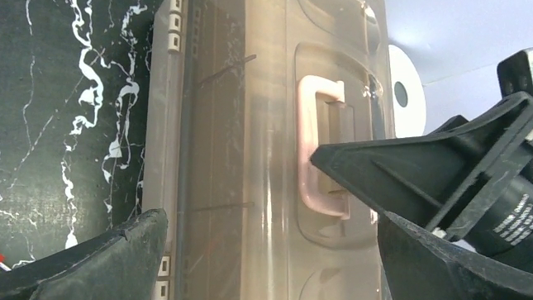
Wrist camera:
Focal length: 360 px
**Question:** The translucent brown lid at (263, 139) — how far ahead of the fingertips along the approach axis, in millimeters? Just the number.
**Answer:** 99

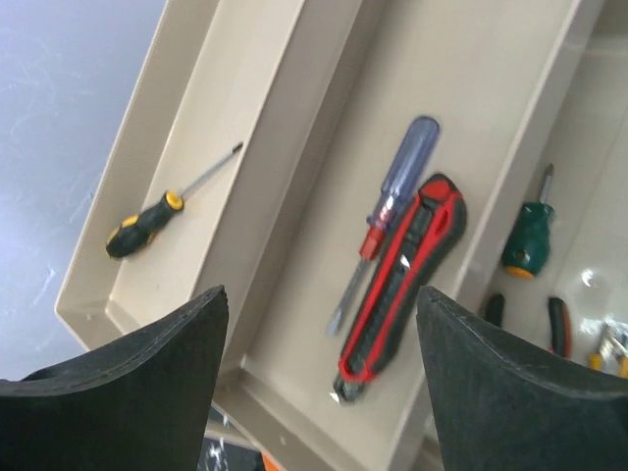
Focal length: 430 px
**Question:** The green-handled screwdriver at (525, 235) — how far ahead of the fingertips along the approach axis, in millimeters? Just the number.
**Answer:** 135

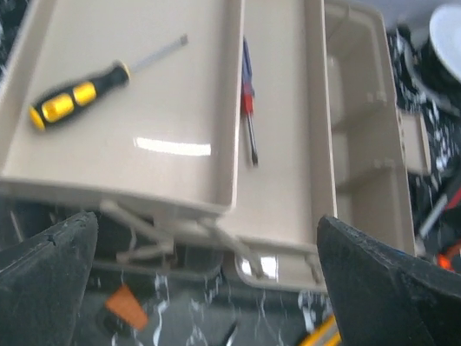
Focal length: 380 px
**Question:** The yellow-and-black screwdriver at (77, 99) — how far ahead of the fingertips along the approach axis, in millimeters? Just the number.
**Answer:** 145

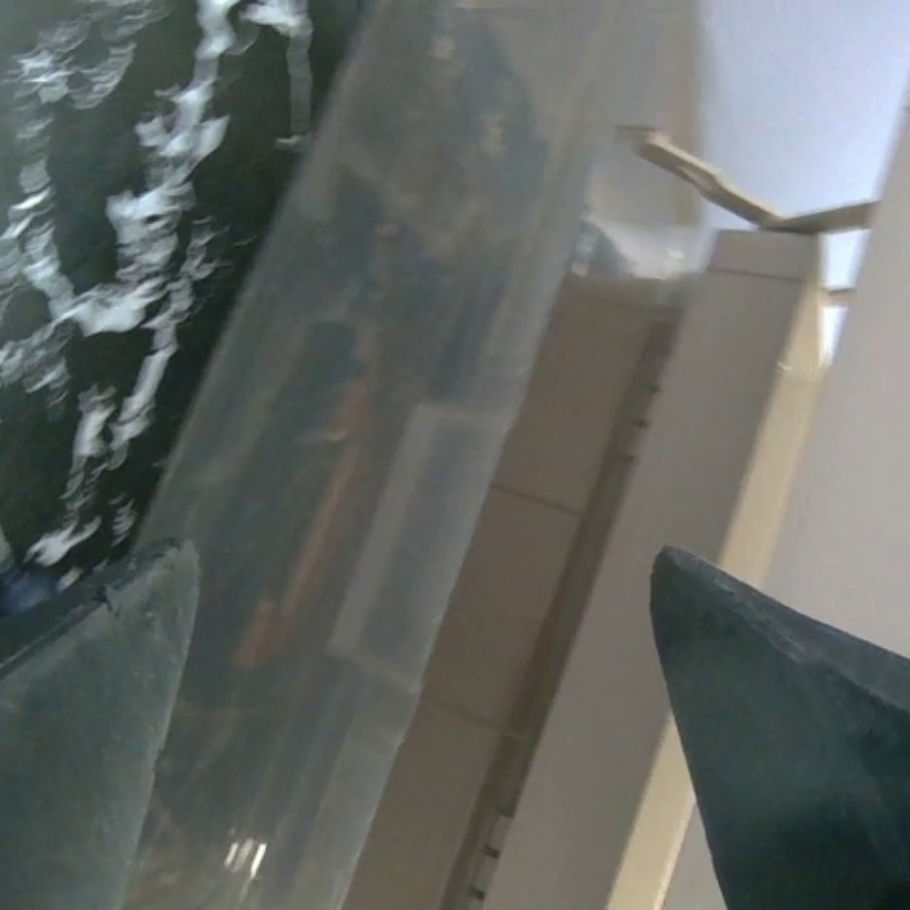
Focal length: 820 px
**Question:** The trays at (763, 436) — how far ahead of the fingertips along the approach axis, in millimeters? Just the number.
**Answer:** 144

